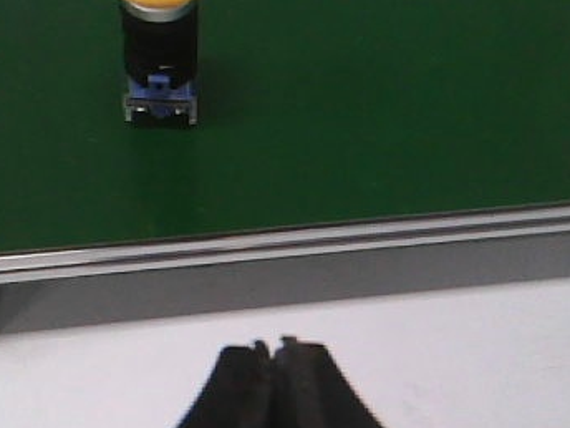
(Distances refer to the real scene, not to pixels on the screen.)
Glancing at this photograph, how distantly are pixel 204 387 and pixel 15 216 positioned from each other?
224mm

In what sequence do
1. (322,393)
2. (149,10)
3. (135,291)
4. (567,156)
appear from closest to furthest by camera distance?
(322,393)
(149,10)
(567,156)
(135,291)

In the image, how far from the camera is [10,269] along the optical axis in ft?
1.01

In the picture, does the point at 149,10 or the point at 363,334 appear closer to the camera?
the point at 149,10

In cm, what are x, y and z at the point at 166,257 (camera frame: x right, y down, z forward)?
(-4.7, 1.7, 31.8)

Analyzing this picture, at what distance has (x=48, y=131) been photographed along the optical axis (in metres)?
0.33

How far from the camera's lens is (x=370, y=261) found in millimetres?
394

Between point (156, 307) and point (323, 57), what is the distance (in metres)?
0.14

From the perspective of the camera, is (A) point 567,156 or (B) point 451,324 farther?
(B) point 451,324

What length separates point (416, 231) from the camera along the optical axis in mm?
333

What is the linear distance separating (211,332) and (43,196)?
0.328ft

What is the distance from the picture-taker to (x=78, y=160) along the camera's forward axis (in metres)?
0.32

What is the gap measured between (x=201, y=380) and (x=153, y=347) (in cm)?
2.6

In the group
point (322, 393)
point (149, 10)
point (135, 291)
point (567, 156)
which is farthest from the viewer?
point (135, 291)

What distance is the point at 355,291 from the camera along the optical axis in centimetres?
38.4

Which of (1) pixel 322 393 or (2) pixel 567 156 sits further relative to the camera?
(2) pixel 567 156

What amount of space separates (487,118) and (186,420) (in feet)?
0.94

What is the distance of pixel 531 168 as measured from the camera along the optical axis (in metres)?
0.34

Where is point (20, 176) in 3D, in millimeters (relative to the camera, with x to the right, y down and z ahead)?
(-104, -15, 318)

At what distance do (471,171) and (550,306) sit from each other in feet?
0.31

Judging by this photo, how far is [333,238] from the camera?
32.4 cm

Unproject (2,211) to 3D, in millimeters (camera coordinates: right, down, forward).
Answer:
(-108, -1, 309)

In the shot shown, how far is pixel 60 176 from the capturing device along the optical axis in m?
0.32
